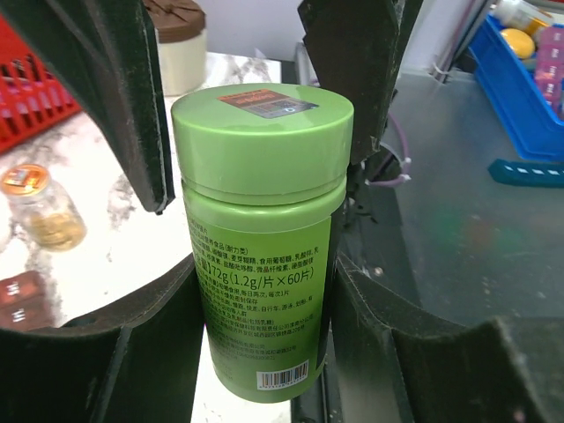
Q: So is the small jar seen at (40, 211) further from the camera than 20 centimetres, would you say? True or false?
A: true
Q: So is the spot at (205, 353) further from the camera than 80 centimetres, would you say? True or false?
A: false
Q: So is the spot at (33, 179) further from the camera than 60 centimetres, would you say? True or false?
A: false
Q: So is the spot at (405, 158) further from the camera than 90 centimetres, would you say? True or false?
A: false
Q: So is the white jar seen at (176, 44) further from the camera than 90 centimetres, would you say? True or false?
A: false
